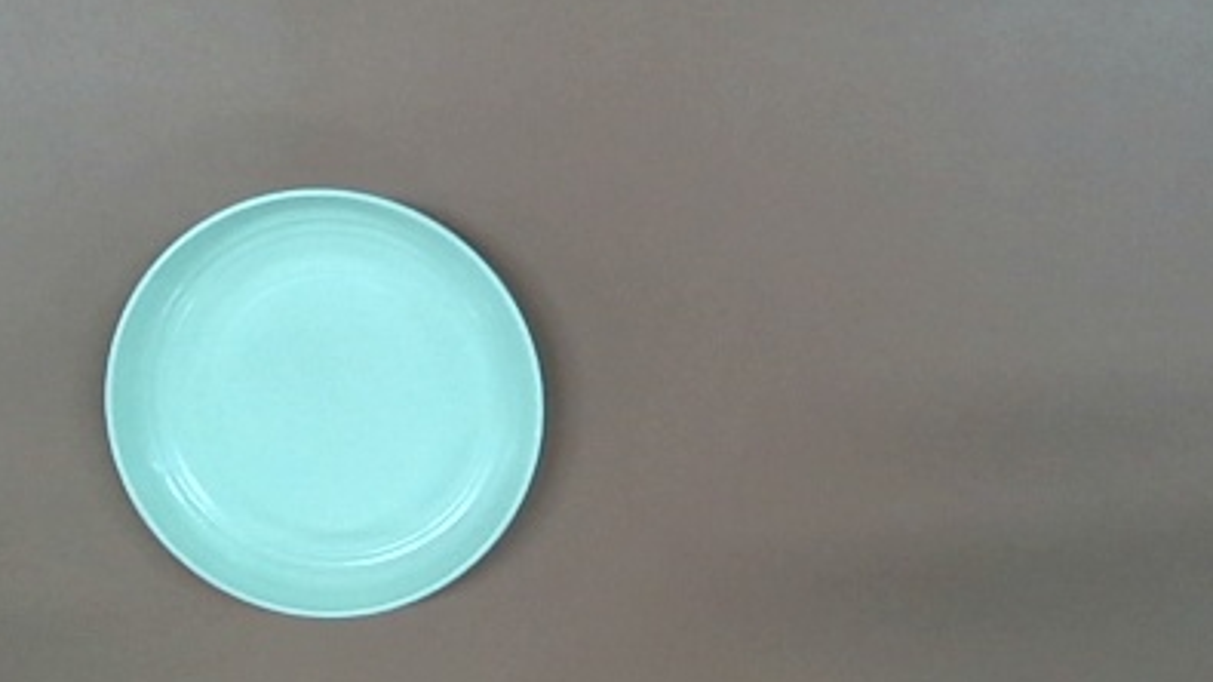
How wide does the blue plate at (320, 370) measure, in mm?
About 197 millimetres.
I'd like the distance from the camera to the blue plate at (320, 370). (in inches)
About 22.0 inches.
